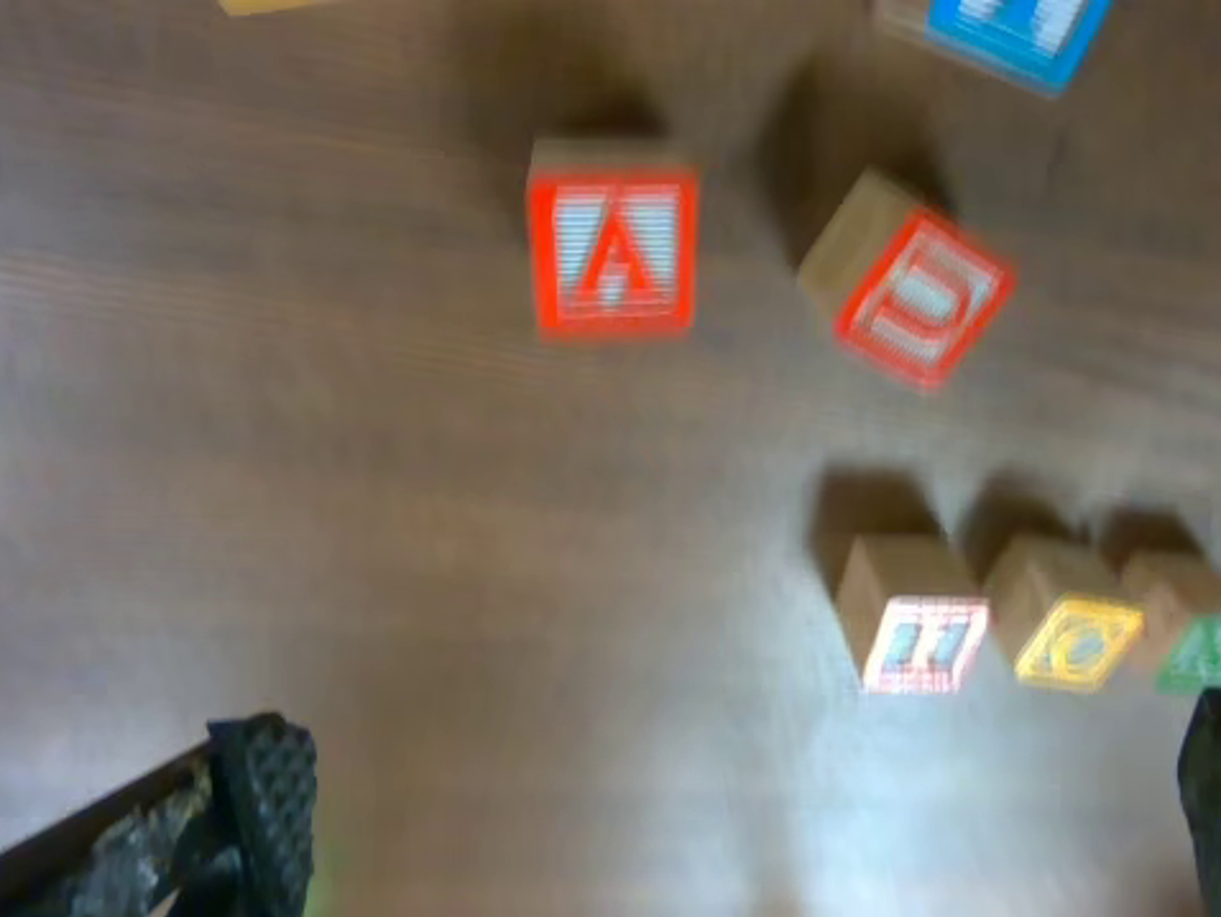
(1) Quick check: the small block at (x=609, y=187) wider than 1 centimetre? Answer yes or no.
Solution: Yes.
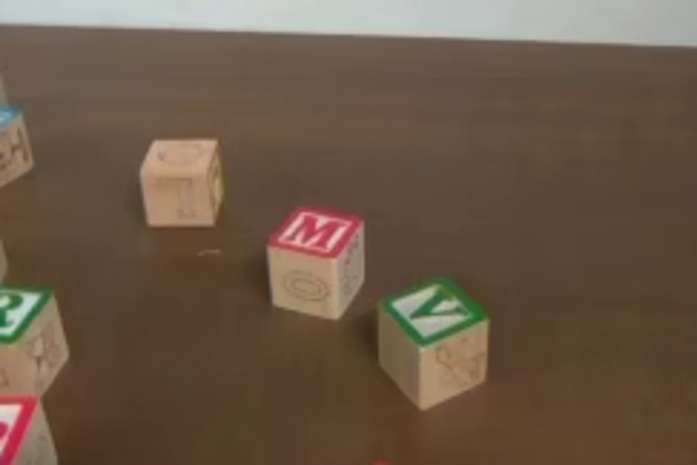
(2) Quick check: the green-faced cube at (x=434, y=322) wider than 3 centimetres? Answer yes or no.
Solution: Yes.
